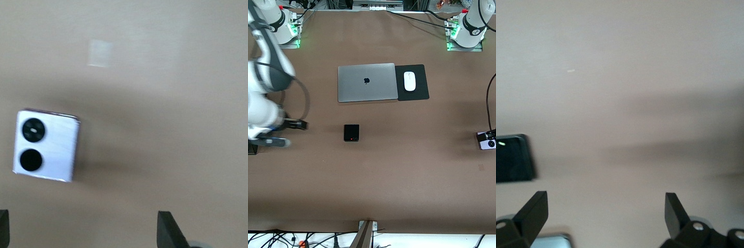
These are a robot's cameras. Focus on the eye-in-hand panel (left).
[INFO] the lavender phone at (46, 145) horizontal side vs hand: left
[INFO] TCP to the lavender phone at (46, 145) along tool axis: 5.9 inches
